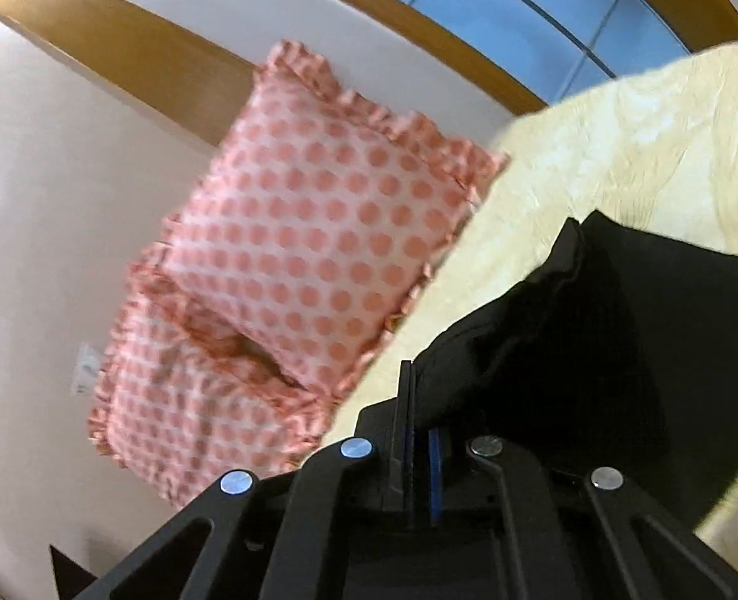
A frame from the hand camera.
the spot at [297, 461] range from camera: 57 cm.
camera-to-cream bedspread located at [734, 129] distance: 12 cm.
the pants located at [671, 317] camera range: 13 cm.
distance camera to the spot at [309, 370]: 56 cm.
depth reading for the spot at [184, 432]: 63 cm.
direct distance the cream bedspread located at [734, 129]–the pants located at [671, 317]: 12 cm.
